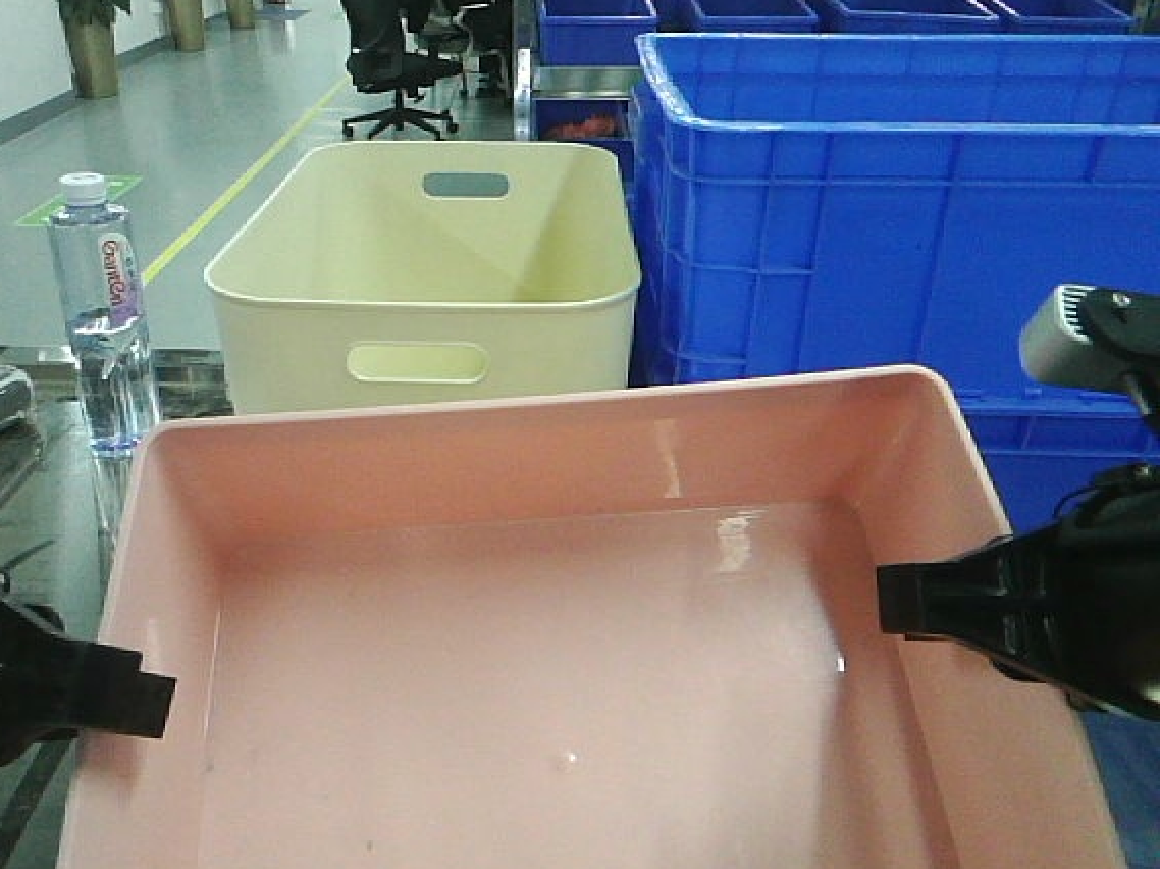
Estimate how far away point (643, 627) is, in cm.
44.8
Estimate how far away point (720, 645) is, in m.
0.441
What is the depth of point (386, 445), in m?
0.417
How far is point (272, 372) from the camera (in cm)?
56.2
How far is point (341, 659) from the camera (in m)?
0.445
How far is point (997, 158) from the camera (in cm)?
52.0
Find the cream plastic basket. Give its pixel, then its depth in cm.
(339, 274), 87.9 cm
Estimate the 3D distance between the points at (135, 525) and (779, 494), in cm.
28.4
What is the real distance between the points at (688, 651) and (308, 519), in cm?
18.2
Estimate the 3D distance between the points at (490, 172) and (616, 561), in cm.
48.6
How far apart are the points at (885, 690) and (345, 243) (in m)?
0.603
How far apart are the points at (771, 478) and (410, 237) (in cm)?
51.3
